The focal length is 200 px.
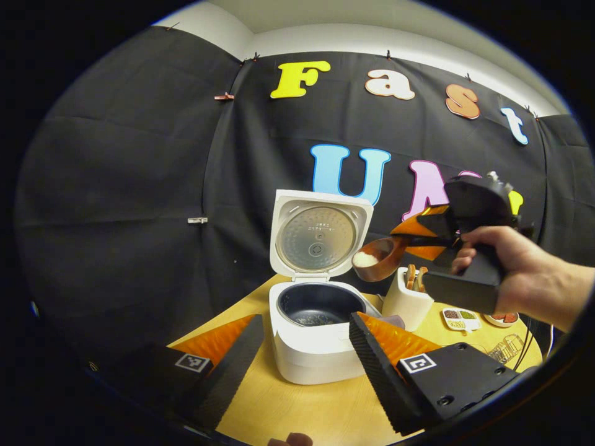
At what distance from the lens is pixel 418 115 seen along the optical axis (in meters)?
0.64

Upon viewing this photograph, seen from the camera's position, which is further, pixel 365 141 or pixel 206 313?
pixel 206 313

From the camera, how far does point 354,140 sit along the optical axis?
74.9cm

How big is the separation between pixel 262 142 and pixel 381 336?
3.057 feet

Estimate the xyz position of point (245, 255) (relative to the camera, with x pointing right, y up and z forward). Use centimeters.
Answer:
(-25.8, -18.0, 93.8)

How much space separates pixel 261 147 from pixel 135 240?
2.330 feet

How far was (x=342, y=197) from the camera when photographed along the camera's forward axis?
17.16 inches

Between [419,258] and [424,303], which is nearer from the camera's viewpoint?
[424,303]

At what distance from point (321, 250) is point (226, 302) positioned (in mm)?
762

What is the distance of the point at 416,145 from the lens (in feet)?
2.19

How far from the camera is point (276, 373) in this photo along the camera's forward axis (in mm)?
306

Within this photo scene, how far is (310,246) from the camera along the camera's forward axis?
1.624 ft

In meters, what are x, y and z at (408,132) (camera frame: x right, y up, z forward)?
(0.468, 0.446, 0.669)

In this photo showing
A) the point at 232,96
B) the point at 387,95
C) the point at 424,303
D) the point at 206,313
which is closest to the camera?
the point at 424,303

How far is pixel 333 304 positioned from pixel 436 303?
1.658 feet

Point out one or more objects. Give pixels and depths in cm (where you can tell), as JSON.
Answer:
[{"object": "wooden table", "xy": [303, 412]}, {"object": "wooden spoon", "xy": [375, 258]}, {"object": "dark inner pot", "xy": [317, 307], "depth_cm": 51.1}, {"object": "white toaster", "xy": [407, 300], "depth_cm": 44.0}]

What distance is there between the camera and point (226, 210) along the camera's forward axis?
0.92 metres

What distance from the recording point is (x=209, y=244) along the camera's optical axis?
92.3 cm
